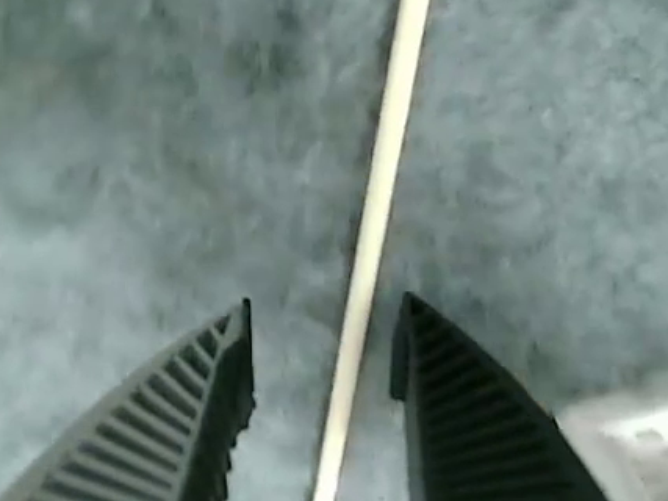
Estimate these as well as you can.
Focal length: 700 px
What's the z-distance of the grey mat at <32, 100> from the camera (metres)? 0.153 metres.
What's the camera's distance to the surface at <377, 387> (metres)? 0.182 metres.
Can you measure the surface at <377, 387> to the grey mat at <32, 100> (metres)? 0.107 metres.
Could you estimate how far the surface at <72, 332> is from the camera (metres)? 0.179 metres.
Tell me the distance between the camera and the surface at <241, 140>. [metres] 0.158 metres.
